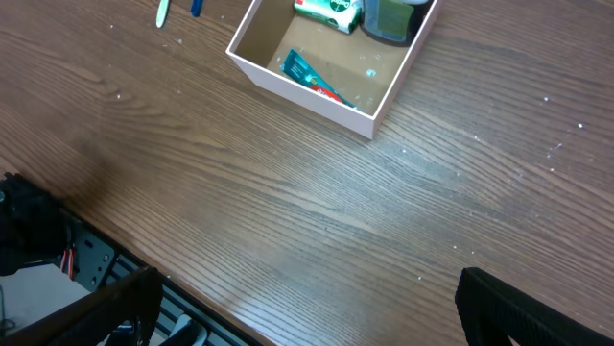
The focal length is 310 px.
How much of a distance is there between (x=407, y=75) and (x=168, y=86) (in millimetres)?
354

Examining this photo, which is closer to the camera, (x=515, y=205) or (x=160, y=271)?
(x=515, y=205)

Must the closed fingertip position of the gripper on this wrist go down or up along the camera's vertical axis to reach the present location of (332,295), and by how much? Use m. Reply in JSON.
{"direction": "down", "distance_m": 0.125}

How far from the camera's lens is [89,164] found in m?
0.492

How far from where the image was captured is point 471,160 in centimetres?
38.6

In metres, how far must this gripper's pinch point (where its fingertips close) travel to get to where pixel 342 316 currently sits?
0.339

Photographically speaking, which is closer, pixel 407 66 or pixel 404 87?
pixel 407 66

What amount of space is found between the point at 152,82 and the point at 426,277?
0.486 metres

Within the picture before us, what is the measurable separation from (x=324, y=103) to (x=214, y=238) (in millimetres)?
244

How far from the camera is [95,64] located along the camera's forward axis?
1.678 ft

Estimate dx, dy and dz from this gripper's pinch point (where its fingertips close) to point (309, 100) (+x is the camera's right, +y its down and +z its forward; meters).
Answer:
(0.006, -0.120, 0.279)

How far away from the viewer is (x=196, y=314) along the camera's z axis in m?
0.413

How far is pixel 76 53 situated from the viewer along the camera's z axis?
1.711 ft

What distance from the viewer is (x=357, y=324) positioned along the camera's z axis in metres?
0.390

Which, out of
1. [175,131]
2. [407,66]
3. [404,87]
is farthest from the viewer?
[175,131]

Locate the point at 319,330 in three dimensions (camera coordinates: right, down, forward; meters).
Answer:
(0.020, 0.204, 0.398)

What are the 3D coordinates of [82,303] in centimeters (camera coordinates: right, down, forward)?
(-5.0, 3.0, 7.0)

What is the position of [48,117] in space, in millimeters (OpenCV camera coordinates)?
(-430, -90, 518)

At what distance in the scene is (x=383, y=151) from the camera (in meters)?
0.408

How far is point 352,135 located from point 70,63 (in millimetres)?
491

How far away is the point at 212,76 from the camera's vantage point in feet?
1.534

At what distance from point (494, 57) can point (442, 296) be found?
30.8 cm

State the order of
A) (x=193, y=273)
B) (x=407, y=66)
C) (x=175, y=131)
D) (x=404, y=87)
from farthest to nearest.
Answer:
(x=175, y=131) > (x=193, y=273) > (x=404, y=87) > (x=407, y=66)

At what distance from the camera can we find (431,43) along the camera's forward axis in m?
0.412

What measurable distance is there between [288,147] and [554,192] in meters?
0.330

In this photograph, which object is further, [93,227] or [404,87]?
[93,227]

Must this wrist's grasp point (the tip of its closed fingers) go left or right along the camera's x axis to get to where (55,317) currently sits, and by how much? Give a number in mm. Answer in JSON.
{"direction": "left", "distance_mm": 52}
